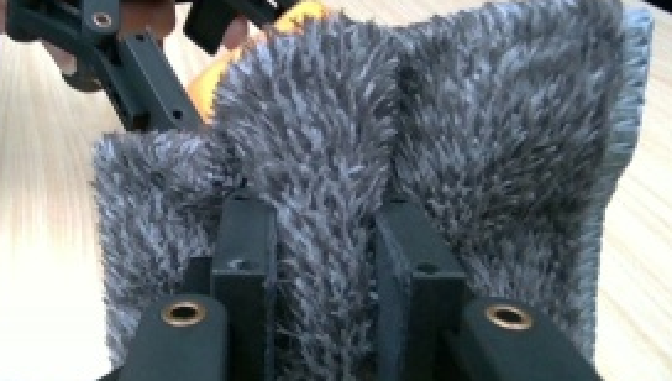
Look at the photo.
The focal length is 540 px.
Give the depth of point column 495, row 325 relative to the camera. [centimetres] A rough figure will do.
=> ~7 cm
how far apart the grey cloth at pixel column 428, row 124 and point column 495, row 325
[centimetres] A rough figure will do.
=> ~4 cm
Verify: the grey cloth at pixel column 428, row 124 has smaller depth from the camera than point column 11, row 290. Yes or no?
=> Yes
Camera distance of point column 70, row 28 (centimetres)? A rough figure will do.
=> ~14 cm
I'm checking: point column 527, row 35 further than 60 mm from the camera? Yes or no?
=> Yes
